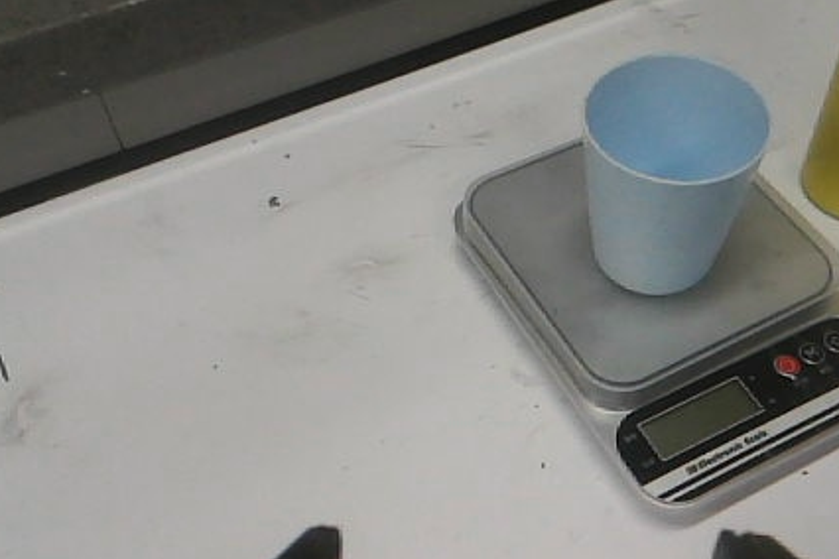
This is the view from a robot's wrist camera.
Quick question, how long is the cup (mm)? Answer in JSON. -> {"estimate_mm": 99}
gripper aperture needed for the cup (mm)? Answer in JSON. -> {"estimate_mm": 65}
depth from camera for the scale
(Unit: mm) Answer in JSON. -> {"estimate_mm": 430}
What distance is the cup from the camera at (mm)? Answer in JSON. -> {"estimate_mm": 422}
